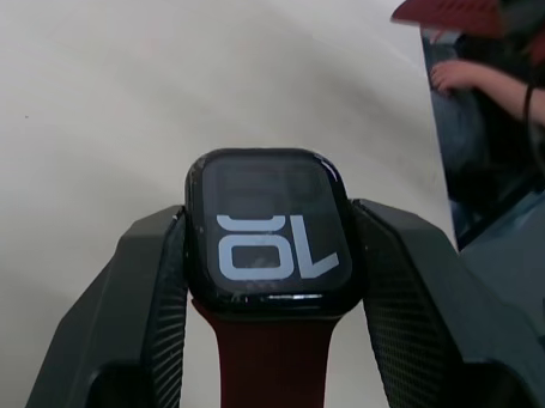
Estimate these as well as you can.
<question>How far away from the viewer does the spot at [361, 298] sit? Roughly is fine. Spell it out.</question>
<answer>eighty-eight millimetres</answer>
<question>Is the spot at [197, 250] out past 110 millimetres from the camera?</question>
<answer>no</answer>
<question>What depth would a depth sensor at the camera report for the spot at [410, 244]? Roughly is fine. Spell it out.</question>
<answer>seventy-five millimetres</answer>
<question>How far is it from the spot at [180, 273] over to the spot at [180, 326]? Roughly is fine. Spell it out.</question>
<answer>nine millimetres</answer>
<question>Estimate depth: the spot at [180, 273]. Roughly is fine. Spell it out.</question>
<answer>eighty-six millimetres</answer>
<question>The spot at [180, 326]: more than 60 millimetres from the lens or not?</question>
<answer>yes</answer>
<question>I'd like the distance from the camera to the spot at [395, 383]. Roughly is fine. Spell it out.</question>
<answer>seventy-nine millimetres</answer>
